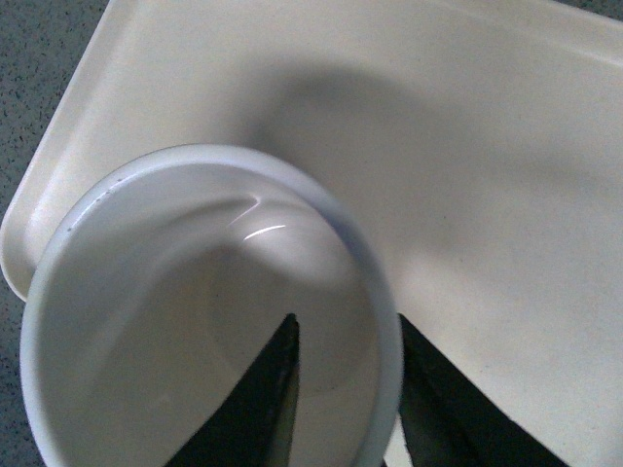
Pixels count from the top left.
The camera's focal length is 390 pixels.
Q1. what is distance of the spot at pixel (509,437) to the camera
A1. About 61 mm

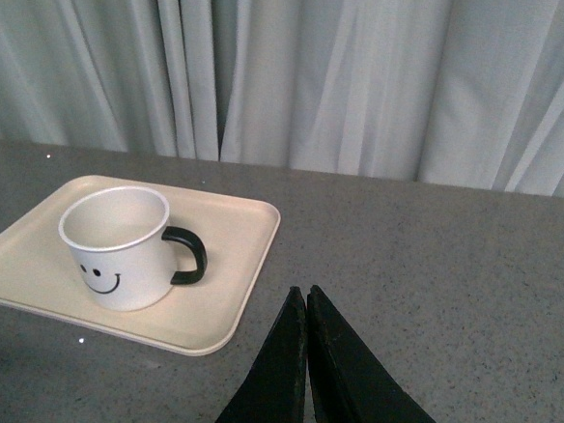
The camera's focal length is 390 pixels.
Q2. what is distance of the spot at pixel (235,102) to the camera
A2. About 537 mm

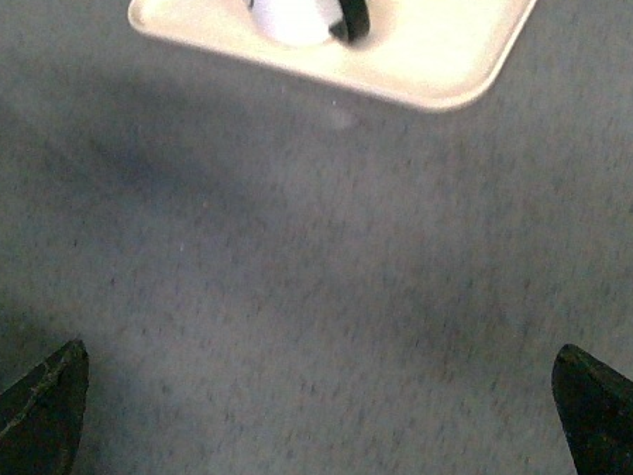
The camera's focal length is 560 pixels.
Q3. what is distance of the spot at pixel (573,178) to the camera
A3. About 327 mm

